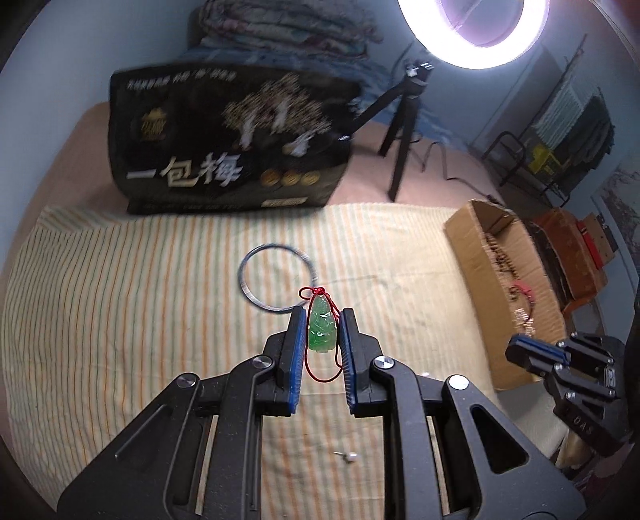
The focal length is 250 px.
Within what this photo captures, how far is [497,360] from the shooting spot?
21.9 cm

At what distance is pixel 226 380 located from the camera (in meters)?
0.08

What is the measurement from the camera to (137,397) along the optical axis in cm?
12.6

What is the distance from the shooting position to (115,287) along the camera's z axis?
16.2cm

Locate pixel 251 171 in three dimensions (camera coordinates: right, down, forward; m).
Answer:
(-0.065, -0.076, 0.216)

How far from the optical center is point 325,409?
0.562 ft

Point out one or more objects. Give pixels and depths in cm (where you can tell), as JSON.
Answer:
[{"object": "pearl earring", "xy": [350, 456], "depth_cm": 14.9}, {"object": "red cord", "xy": [320, 369]}, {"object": "dark bangle", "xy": [276, 276]}, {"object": "green carved pendant", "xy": [321, 327], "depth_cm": 12.2}]

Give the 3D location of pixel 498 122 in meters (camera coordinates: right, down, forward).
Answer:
(1.572, -1.151, 1.531)

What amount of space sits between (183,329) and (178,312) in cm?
1.5

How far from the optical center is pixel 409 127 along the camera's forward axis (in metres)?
0.29

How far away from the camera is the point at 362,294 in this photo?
24.0 cm

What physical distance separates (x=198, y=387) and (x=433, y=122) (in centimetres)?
92.7

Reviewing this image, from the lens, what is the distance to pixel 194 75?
14.0 cm

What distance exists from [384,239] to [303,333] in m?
0.21

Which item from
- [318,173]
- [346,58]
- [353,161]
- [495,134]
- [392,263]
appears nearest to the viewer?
[318,173]

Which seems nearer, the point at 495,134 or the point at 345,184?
the point at 345,184

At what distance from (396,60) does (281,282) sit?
1.68 metres

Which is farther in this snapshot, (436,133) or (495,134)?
(495,134)
